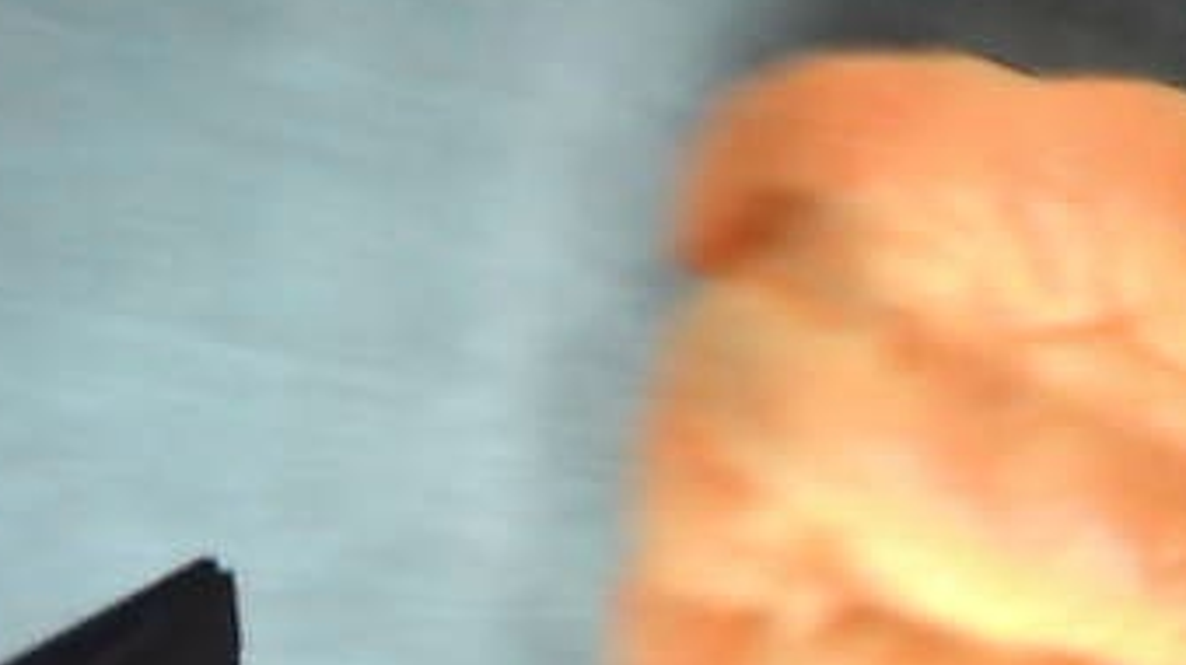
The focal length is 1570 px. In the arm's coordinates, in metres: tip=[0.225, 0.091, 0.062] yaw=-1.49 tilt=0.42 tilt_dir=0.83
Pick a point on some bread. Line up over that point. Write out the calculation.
Bread: at (946, 565)
Going straight down, the gripper lands at: (839, 592)
Gap right in the image ≈ 0.008 m
Gap up in the image ≈ 0.003 m
Image right, in the arm's axes = (cos(yaw), sin(yaw)) = (cos(-1.49), sin(-1.49)) = (0.081, -0.997)
Image up, in the arm's axes = (-sin(yaw), cos(yaw)) = (0.997, 0.081)
Move = gap right · image right + gap up · image up = 0.008 · (0.081, -0.997) + 0.003 · (0.997, 0.081) = (0.004, -0.008) m
New position = tip + move = (0.225, 0.091) + (0.004, -0.008) = (0.229, 0.083) m
Length of the move = √(0.004² + (-0.008)²) = 0.009 m
Lined up before the move (within 0.02 m)? 0.009 < 0.02, so yes
